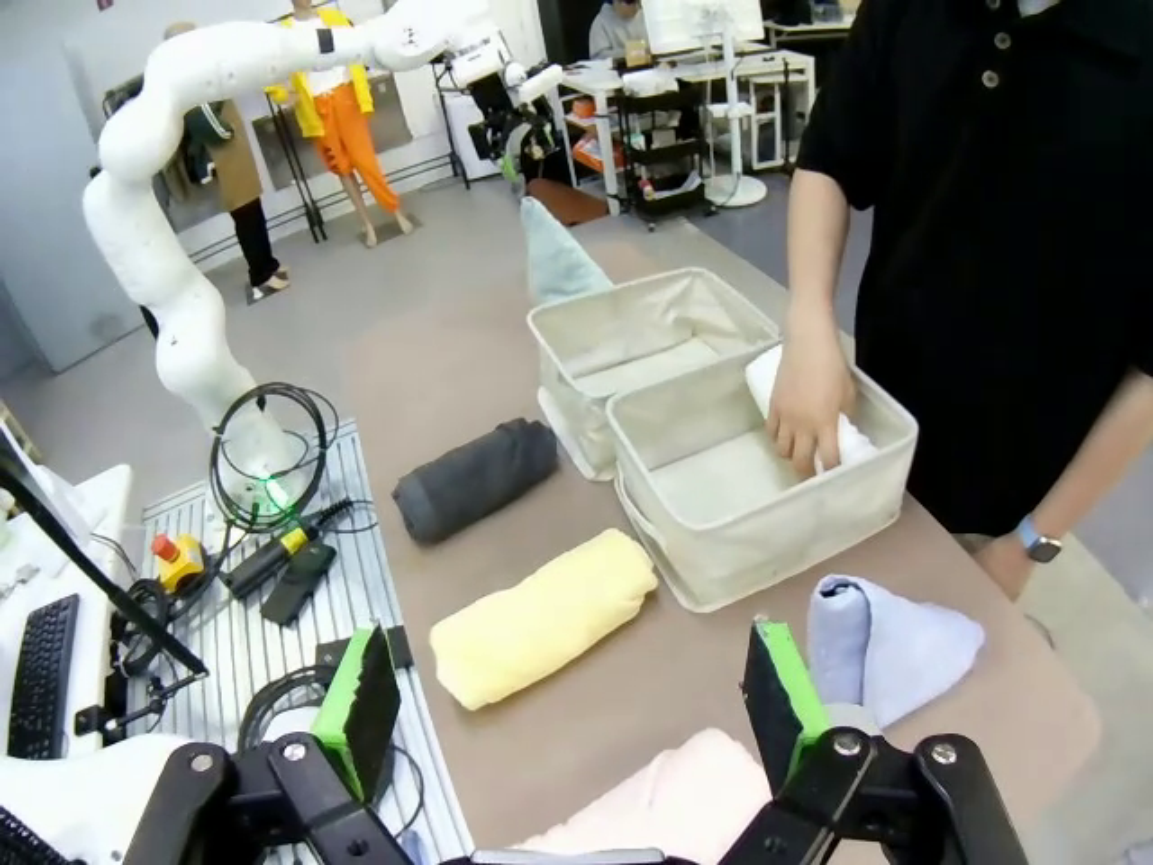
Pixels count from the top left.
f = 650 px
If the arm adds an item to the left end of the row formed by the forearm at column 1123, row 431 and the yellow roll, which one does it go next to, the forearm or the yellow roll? the yellow roll
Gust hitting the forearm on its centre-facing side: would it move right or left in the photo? right
